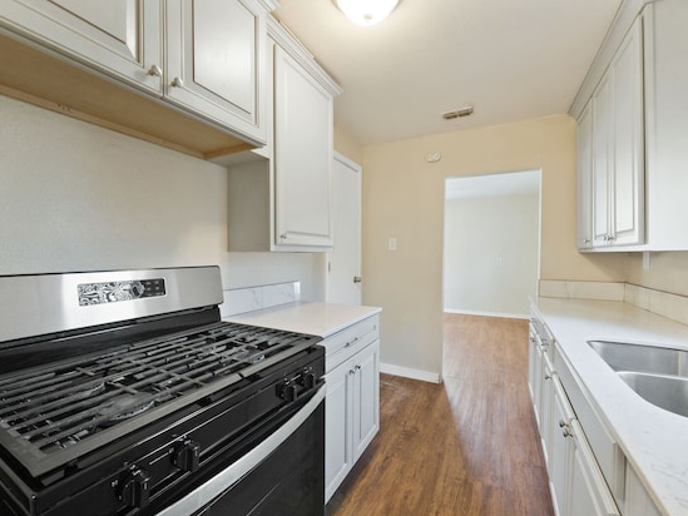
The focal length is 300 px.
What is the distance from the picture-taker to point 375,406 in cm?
186

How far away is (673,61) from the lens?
1187 mm

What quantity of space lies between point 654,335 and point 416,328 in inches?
69.5

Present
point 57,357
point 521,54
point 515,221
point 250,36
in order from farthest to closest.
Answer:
1. point 515,221
2. point 521,54
3. point 250,36
4. point 57,357

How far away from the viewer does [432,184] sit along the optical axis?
2.85 metres

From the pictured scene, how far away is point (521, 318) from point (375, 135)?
4536 mm

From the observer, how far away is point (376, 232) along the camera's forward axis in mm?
3118

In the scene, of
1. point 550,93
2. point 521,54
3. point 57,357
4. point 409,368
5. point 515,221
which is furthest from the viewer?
point 515,221

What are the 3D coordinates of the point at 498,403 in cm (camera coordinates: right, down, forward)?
(126, 119, 239)

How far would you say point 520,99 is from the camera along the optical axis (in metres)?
2.14

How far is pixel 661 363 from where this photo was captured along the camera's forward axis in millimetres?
1189

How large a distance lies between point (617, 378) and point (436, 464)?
48.2 inches

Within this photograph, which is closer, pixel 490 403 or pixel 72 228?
pixel 72 228

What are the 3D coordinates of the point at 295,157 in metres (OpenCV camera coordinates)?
(-0.26, -0.54, 1.63)

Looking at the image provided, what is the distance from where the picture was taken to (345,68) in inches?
72.9

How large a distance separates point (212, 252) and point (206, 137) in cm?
56

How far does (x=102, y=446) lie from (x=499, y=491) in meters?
1.78

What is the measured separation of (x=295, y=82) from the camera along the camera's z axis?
1.63m

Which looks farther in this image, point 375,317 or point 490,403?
point 490,403

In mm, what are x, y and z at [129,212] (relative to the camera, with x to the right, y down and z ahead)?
(-857, -182, 1227)

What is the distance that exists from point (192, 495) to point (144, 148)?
1254 mm

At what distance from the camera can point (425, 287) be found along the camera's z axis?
113 inches
